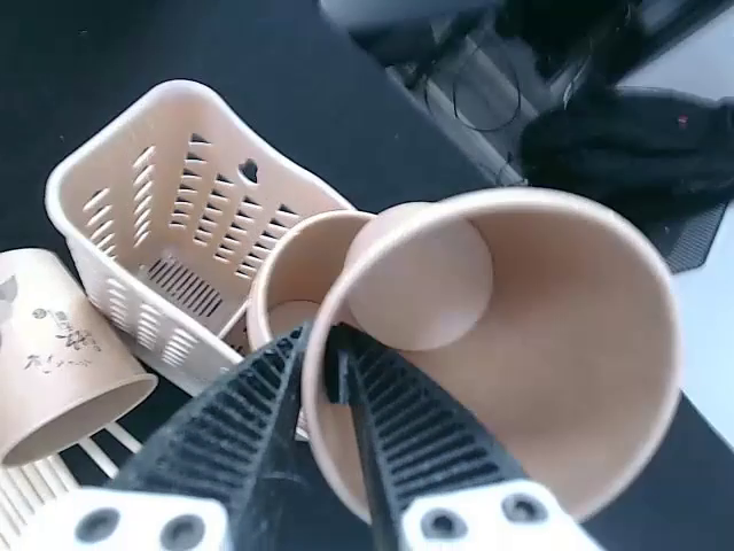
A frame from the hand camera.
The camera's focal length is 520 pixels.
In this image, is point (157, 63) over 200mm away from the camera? yes
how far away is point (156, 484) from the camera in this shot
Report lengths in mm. The camera is 83mm from point (156, 484).
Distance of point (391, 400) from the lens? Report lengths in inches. The camera is 4.1in from point (391, 400).
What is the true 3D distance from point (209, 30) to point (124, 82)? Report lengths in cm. Estimated: 7.8cm.
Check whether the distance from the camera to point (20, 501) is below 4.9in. no
